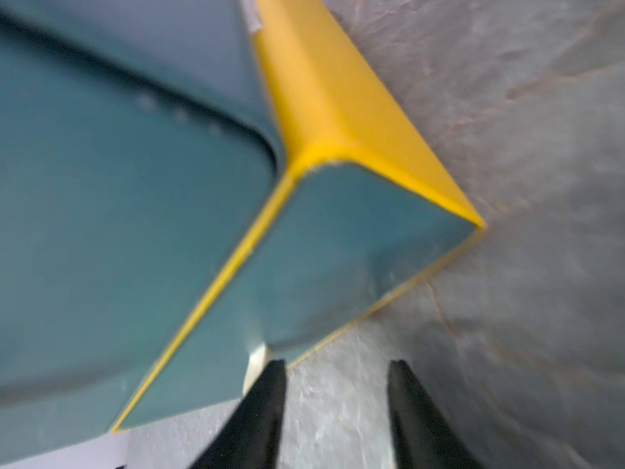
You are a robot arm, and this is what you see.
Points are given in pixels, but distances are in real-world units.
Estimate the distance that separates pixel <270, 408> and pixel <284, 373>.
2.0 cm
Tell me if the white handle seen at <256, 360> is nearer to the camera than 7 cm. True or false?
False
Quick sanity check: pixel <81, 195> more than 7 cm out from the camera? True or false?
False
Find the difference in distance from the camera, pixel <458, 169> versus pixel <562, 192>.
2.4 cm
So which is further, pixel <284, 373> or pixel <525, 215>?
Pixel <284, 373>
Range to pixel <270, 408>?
7.8 cm
